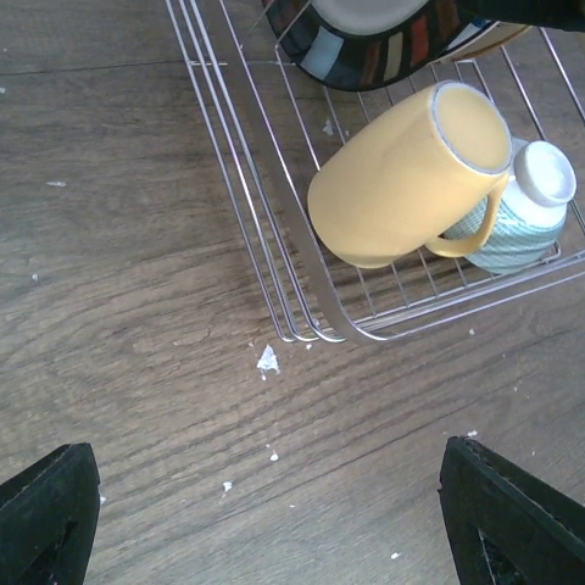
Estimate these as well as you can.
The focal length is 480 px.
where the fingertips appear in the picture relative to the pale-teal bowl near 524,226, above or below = below
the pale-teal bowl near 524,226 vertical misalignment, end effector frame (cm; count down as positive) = 2.4
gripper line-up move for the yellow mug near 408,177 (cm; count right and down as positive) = (7.2, -2.4)
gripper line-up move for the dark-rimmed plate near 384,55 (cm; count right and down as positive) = (7.9, -8.5)
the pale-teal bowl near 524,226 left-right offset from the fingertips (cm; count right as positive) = 18.0
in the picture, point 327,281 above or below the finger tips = above
